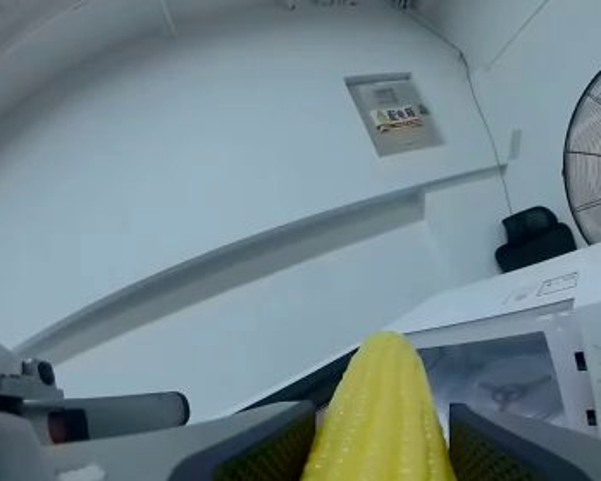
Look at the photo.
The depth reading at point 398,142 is 4 feet.
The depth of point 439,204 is 4 feet.
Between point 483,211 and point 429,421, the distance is 5 feet.
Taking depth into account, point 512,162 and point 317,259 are 4 feet apart.
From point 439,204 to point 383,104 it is 2 feet.
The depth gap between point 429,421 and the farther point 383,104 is 4 feet.
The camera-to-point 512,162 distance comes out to 4 feet.
